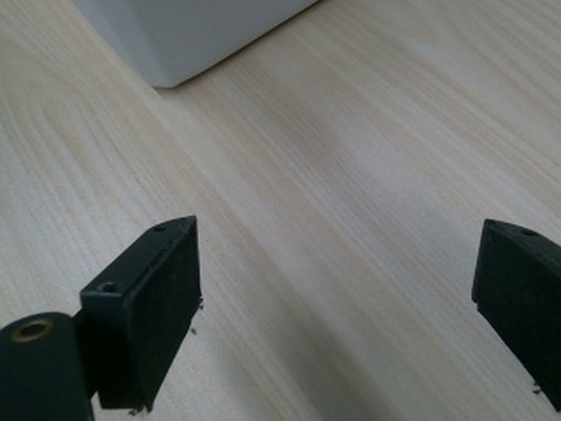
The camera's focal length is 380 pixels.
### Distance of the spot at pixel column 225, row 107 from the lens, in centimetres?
It's about 18.2 cm away.

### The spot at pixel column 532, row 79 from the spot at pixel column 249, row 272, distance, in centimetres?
Roughly 16.3 cm.

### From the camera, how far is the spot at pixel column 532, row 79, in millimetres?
179 mm, roughly.

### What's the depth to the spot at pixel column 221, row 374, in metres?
I'd say 0.140 m.

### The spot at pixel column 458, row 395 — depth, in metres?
Estimated at 0.133 m.

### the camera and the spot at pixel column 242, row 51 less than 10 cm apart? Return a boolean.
false

